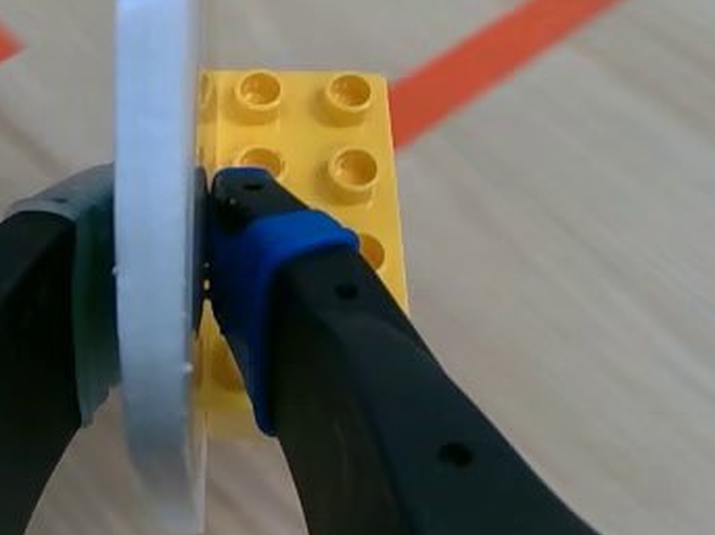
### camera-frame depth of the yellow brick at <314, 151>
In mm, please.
144 mm.

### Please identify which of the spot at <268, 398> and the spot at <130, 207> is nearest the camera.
The spot at <130, 207>.

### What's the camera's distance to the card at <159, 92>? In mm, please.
71 mm.

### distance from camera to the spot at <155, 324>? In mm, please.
77 mm.

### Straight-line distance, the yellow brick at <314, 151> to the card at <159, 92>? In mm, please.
74 mm.

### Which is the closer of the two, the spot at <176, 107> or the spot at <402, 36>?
The spot at <176, 107>.

